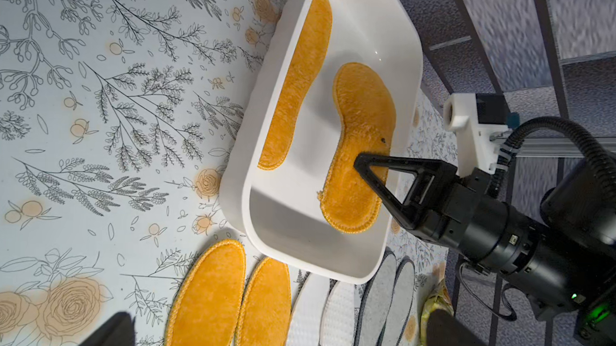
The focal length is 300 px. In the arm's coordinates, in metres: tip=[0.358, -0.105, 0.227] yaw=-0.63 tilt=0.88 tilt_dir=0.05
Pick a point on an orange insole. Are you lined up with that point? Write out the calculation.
Orange insole: pixel (350, 202)
Spot straight below the gripper: (104, 226)
Gap right in the picture ~ 0.213 m
Gap up in the picture ~ 0.008 m
Picture right, in the arm's axes = (cos(yaw), sin(yaw)) = (cos(-0.63), sin(-0.63)) = (0.808, -0.589)
Picture up, in the arm's axes = (-sin(yaw), cos(yaw)) = (0.589, 0.808)
Move = gap right * picture right + gap up * picture up = 0.213 * (0.808, -0.589) + 0.008 * (0.589, 0.808) = (0.177, -0.119) m
Target = tip + move = (0.358, -0.105) + (0.177, -0.119) = (0.535, -0.224) m
Length of the move = sqrt(0.177**2 + (-0.119)**2) = 0.213 m
Lined up (within 0.02 m)? 0.213 >= 0.02, so no
